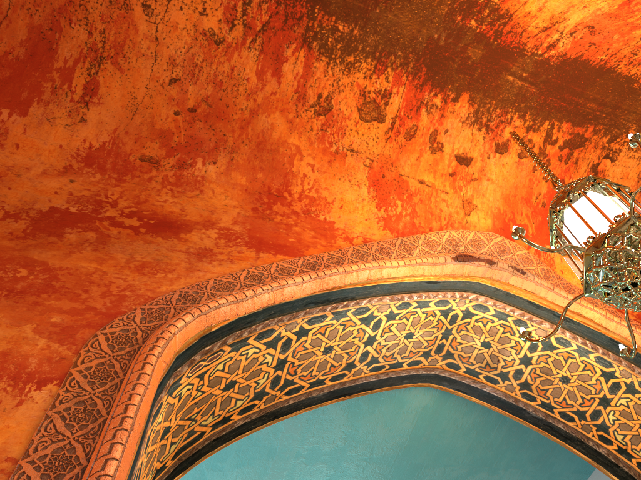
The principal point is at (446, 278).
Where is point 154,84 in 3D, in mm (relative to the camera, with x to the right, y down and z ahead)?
(-1902, -1240, 3402)

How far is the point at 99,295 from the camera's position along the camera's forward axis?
2.38m

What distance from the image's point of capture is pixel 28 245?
8.16 ft

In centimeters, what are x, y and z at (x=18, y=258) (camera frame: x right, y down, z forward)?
(-194, -9, 239)

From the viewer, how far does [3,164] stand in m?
2.88

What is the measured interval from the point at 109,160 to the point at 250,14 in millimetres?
1279

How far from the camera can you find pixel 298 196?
11.8ft

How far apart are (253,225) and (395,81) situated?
1.47 metres

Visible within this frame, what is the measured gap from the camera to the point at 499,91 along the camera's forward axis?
13.4 ft

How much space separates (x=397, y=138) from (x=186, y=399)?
2.31 m

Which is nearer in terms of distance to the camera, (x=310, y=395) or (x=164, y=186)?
(x=164, y=186)

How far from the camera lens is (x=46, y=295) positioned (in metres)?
2.27

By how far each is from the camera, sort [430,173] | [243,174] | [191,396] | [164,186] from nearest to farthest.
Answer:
[191,396]
[164,186]
[243,174]
[430,173]

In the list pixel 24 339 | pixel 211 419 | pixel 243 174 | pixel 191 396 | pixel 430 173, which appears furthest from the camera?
pixel 430 173

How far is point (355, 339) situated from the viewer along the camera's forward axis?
3632 millimetres

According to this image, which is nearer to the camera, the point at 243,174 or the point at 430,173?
the point at 243,174

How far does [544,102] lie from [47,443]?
12.2ft

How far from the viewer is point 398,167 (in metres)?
3.99

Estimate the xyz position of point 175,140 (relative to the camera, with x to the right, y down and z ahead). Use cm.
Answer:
(-175, -87, 337)

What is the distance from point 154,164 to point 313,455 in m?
2.77

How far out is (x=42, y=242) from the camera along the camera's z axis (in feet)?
8.32

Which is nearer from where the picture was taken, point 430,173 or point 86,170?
point 86,170

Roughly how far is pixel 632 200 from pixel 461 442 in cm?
337
